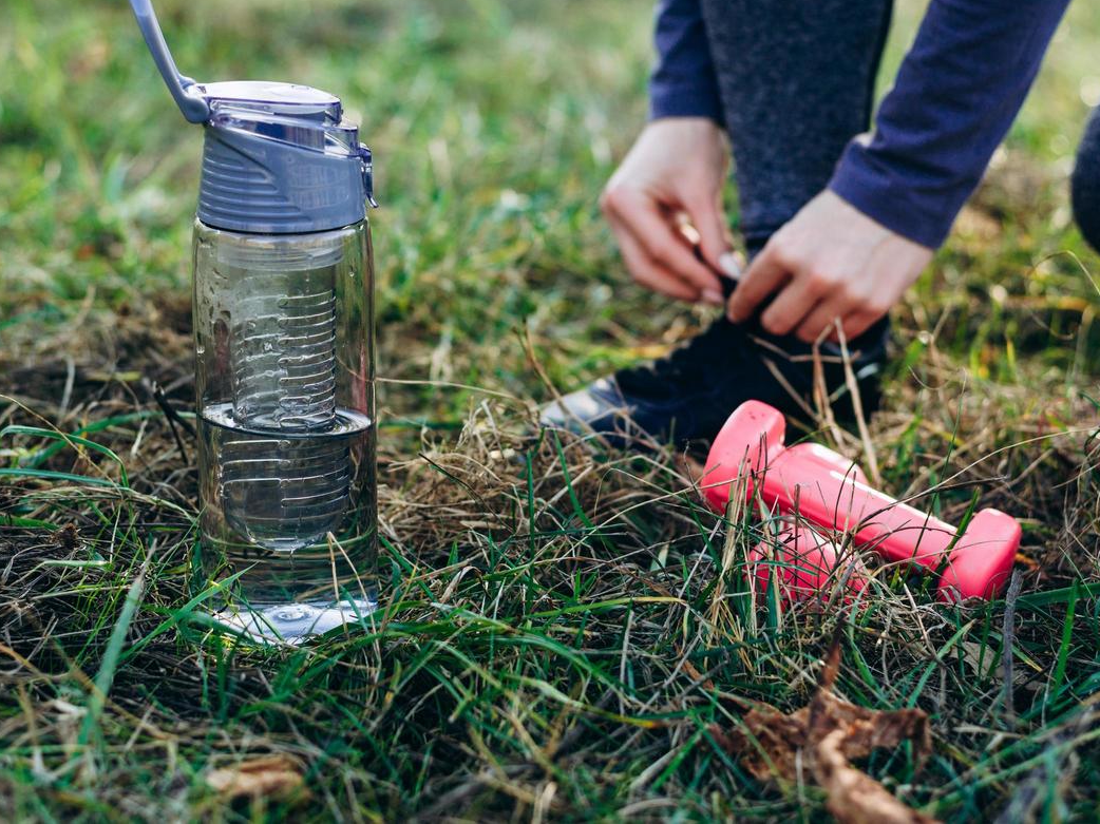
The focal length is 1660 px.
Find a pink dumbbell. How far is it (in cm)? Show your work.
Position in the image: (855, 505)
Endpoints: (713, 446), (1007, 574)
Size in the image = √((1007 - 713)² + (574 - 446)²) = 321 px
True size ≈ 14.3 cm
Depth = focal length × true size / size in the image = 1660 × 14.3 / 321 = 74.0 cm
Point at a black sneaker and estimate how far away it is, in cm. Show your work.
Position in the image: (720, 386)
Endpoints: (541, 417), (885, 359)
Size in the image = √((885 - 541)² + (417 - 359)²) = 349 px
True size ≈ 18.4 cm
Depth = focal length × true size / size in the image = 1660 × 18.4 / 349 = 87.5 cm
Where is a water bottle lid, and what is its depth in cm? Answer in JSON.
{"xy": [260, 140], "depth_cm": 64.6}
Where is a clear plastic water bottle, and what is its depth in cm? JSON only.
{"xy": [277, 347], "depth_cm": 72.8}
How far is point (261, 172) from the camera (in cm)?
65.1
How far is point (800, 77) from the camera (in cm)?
91.1
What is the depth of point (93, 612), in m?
0.706
